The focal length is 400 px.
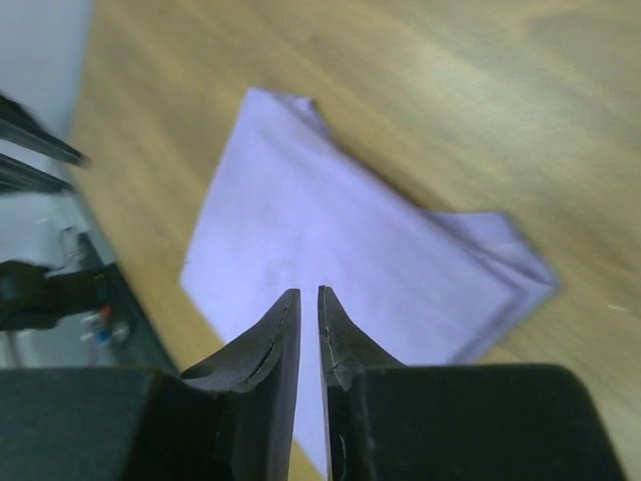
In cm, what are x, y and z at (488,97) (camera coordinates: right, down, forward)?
(9.6, -8.5, 22.9)

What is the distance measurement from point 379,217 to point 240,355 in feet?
0.630

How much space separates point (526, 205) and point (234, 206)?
0.804ft

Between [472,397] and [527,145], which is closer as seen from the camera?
[472,397]

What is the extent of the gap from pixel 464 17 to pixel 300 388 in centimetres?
25.8

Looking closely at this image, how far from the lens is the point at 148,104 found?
1.530 ft

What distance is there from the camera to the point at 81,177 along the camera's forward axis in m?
0.611

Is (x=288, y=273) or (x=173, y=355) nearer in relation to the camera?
(x=288, y=273)

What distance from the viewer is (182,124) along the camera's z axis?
0.425 m

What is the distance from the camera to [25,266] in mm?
505

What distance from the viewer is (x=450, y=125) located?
9.61 inches

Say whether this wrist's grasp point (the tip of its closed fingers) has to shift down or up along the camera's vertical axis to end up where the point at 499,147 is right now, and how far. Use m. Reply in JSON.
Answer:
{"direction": "up", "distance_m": 0.074}

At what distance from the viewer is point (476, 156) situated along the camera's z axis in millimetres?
236

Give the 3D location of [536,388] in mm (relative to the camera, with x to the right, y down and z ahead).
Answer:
(18, 12, 33)

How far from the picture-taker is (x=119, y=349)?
1.865 ft

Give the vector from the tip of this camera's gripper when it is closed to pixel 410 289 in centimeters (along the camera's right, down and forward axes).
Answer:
(6.2, 1.0, 10.7)

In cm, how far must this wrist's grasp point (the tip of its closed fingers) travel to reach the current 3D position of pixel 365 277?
13.2

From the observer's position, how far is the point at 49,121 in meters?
0.654

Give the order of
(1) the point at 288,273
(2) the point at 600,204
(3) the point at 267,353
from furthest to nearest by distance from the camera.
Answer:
(1) the point at 288,273 → (2) the point at 600,204 → (3) the point at 267,353

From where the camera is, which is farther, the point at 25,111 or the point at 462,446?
the point at 25,111

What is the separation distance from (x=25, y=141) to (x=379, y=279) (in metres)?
0.222

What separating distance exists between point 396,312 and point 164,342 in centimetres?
34.6

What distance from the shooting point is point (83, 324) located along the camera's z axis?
0.648 m

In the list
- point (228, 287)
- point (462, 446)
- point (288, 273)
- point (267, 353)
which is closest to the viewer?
point (462, 446)

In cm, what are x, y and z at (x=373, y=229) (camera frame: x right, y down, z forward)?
(3.4, -0.9, 26.9)

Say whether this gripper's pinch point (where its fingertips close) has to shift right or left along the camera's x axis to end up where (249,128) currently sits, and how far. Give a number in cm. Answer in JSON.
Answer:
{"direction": "left", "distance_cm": 5.8}

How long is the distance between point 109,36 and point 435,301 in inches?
21.08
